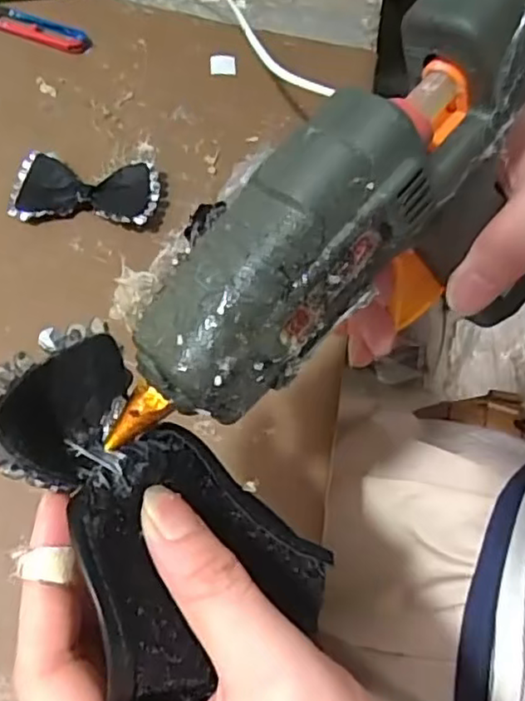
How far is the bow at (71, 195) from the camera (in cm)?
43.6
